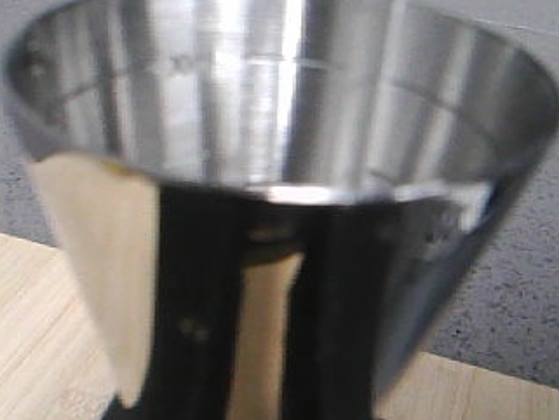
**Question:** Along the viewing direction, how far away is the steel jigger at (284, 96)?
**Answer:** 11.4 centimeters

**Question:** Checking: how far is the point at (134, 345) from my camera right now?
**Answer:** 6.9 centimeters

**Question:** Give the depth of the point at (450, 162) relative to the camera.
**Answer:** 10.6 centimeters

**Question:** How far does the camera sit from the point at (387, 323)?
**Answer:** 6.6 centimeters

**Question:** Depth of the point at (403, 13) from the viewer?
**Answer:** 10.9 centimeters

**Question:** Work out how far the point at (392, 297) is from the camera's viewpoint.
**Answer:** 6.4 centimeters

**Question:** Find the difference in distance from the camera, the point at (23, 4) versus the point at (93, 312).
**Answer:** 54.8 centimeters

